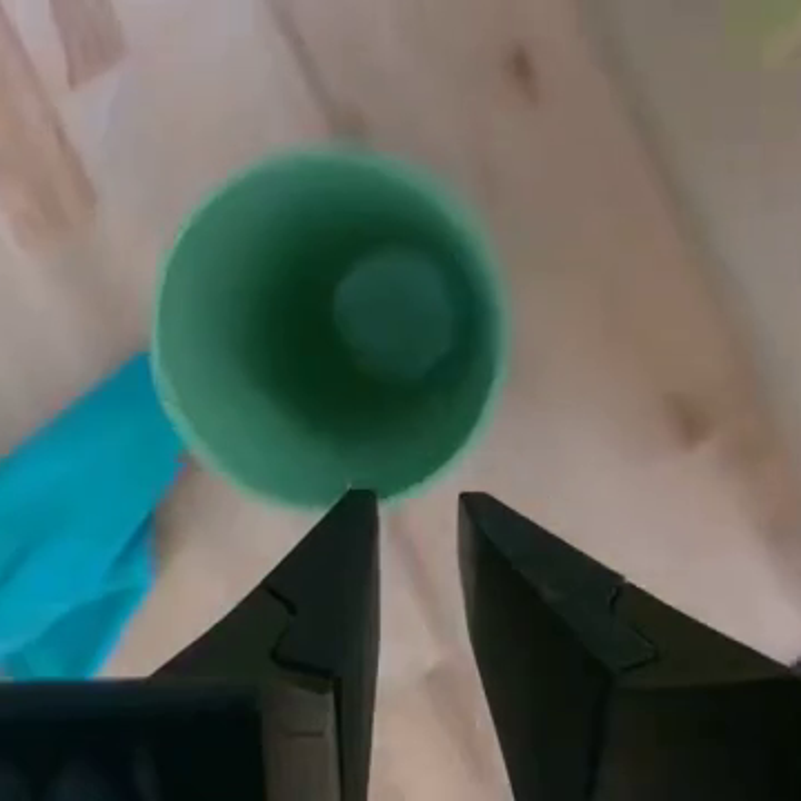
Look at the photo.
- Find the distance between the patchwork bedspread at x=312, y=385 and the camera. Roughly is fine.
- This image doesn't seem to have a patchwork bedspread in it.
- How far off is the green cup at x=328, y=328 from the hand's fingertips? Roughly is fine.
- 0.19 metres, roughly.
